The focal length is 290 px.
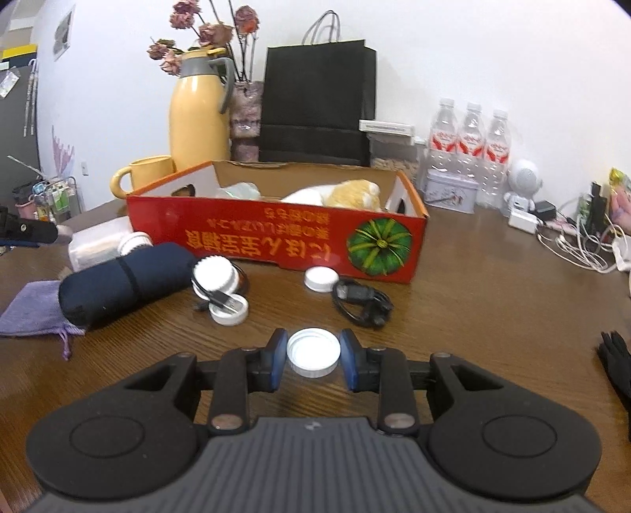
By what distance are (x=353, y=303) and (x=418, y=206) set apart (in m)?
0.116

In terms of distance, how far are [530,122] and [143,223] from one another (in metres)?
0.754

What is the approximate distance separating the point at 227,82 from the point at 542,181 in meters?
0.724

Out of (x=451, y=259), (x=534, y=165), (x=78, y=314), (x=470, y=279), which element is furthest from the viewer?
(x=534, y=165)

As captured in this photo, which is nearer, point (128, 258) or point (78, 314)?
point (78, 314)

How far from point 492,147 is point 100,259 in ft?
2.269

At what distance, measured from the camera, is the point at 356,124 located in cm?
54.3

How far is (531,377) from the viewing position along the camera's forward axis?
16.7cm

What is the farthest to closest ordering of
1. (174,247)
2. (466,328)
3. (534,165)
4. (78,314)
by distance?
(534,165) → (174,247) → (466,328) → (78,314)

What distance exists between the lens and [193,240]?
0.964 feet

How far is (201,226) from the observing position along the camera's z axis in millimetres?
283

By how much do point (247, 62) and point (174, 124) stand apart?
0.313 m

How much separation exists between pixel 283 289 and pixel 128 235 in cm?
18.1

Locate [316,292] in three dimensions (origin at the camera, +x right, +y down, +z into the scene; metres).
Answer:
(0.001, 0.025, 0.262)

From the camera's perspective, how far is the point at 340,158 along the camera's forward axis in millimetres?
590

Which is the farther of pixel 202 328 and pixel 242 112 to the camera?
pixel 242 112

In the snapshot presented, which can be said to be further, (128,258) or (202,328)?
(128,258)

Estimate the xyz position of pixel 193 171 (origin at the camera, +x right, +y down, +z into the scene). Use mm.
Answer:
(-191, -146, 421)

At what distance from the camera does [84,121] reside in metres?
1.104

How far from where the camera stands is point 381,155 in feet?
1.805

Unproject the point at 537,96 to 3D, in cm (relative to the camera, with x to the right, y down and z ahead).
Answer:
(49.9, -37.6, 43.4)

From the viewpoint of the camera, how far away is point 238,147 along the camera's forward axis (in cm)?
67.8

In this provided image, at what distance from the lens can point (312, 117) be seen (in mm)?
580
